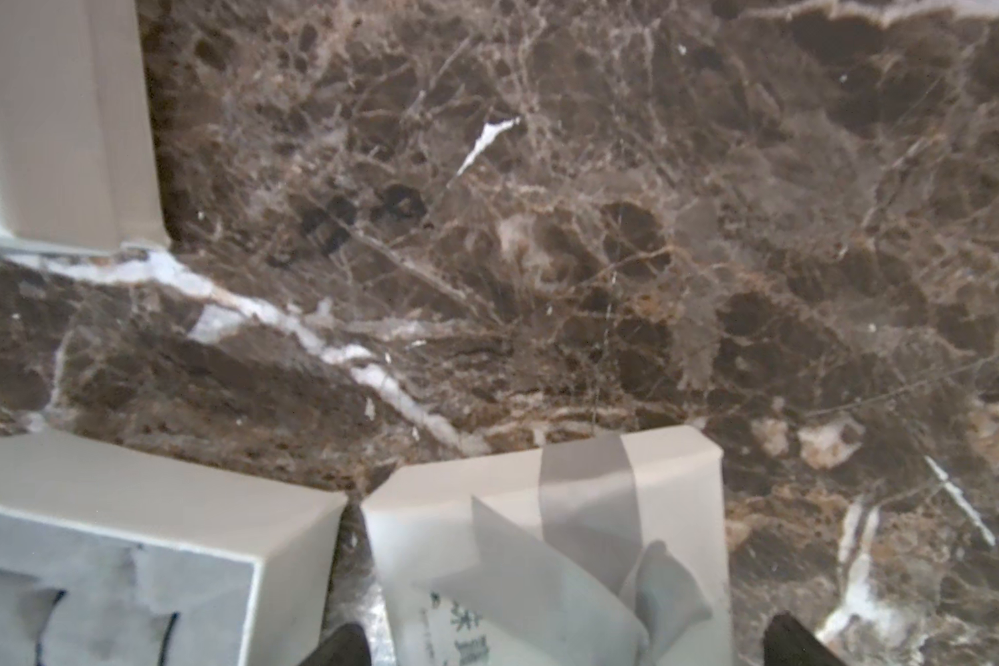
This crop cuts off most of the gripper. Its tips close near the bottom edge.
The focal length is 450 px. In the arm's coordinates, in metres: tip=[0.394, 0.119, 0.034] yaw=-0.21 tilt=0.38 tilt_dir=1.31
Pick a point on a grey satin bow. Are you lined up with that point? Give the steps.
Grey satin bow: pixel (581, 599)
Where the gripper would land: (567, 644)
Offset right in the picture: about 0.002 m
Offset up in the picture: about 0.015 m
Picture right, in the arm's axes = (cos(yaw), sin(yaw)) = (cos(-0.21), sin(-0.21)) = (0.978, -0.208)
Picture up, in the arm's axes = (-sin(yaw), cos(yaw)) = (0.208, 0.978)
Move = offset right * picture right + offset up * picture up = 0.002 * (0.978, -0.208) + 0.015 * (0.208, 0.978) = (0.005, 0.014) m
Target = tip + move = (0.394, 0.119) + (0.005, 0.014) = (0.399, 0.133) m
Distance to move = sqrt(0.005^2 + 0.014^2) = 0.015 m
Lined up (within 0.02 m)? 0.015 < 0.02, so yes
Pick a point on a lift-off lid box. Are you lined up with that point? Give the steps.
Lift-off lid box: pixel (137, 476)
Where the gripper would land: (567, 644)
Offset right in the picture: about -0.096 m
Offset up in the picture: about 0.032 m
Picture right, in the arm's axes = (cos(yaw), sin(yaw)) = (cos(-0.21), sin(-0.21)) = (0.978, -0.208)
Picture up, in the arm's axes = (-sin(yaw), cos(yaw)) = (0.208, 0.978)
Move = offset right * picture right + offset up * picture up = -0.096 * (0.978, -0.208) + 0.032 * (0.208, 0.978) = (-0.087, 0.051) m
Target = tip + move = (0.394, 0.119) + (-0.087, 0.051) = (0.307, 0.170) m
Distance to move = sqrt((-0.087)^2 + 0.051^2) = 0.101 m
Lined up (within 0.02 m)? 0.101 >= 0.02, so no
